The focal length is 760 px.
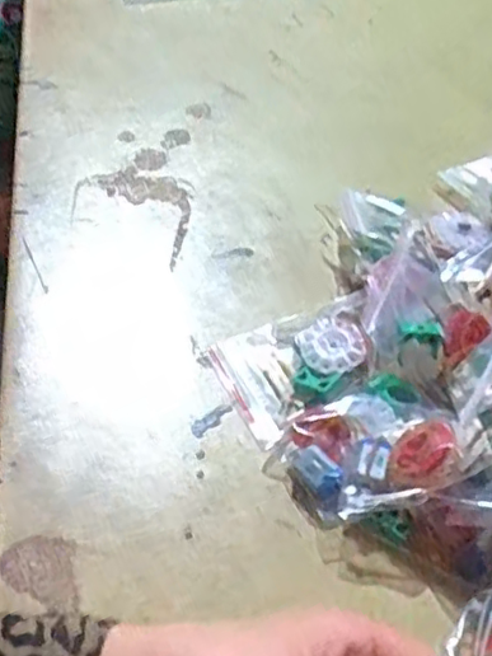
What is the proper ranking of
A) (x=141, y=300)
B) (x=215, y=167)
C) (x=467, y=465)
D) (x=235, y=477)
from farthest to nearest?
(x=215, y=167) → (x=141, y=300) → (x=235, y=477) → (x=467, y=465)

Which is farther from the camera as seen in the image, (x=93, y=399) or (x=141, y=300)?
(x=141, y=300)

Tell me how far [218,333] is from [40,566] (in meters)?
0.186

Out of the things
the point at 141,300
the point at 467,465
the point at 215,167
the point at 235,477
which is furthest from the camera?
the point at 215,167

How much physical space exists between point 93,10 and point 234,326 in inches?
16.12

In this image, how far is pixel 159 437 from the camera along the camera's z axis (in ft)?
1.439

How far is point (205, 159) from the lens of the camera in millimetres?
603

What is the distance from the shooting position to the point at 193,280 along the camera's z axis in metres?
0.519

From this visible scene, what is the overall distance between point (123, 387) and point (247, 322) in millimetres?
94

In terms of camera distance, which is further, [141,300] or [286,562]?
[141,300]

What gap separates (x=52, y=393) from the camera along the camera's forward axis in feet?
1.459

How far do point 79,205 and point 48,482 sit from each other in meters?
0.231

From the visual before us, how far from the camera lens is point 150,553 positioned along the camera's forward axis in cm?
38.9

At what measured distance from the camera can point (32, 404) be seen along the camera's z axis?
1.436 feet

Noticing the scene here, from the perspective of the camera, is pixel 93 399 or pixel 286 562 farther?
pixel 93 399

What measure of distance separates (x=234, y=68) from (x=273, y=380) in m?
0.344

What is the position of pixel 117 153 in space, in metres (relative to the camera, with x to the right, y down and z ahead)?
(-0.100, -0.135, 0.596)

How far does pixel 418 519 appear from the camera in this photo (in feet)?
1.304

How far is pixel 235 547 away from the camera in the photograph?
0.398 m

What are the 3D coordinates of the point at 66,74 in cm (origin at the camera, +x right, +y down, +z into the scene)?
(-15.4, -21.6, 66.0)

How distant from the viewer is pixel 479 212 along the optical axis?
55.7 centimetres

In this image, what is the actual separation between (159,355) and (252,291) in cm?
8.4

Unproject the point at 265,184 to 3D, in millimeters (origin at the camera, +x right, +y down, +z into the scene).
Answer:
(14, -108, 586)
